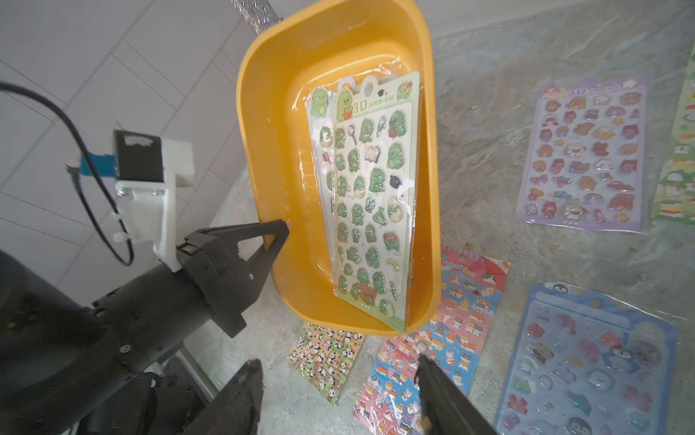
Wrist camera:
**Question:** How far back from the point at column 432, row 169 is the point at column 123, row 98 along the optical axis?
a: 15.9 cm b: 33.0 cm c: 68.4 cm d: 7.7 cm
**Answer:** b: 33.0 cm

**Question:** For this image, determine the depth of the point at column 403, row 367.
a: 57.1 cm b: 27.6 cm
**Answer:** b: 27.6 cm

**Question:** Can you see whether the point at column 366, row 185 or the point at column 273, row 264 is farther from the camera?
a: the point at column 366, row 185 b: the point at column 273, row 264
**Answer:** b: the point at column 273, row 264

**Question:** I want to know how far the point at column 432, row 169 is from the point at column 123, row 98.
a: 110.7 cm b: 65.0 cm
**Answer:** b: 65.0 cm

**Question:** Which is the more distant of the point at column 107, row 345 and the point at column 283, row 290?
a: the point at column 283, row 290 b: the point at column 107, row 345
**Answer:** a: the point at column 283, row 290

